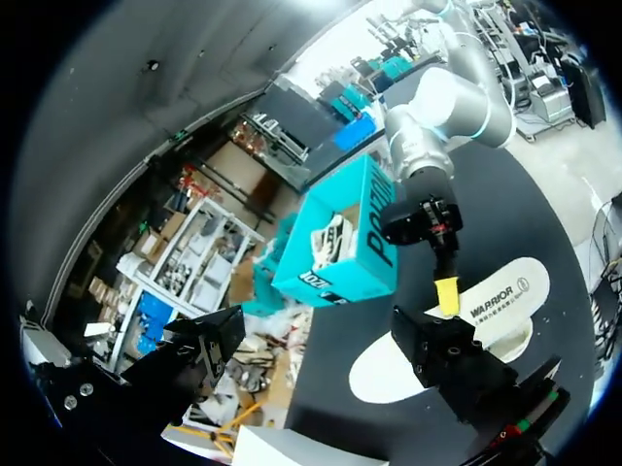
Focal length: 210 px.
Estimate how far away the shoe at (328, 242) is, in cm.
64.7
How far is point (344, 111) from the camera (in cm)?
156.8
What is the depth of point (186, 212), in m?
2.01
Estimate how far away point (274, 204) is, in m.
3.75
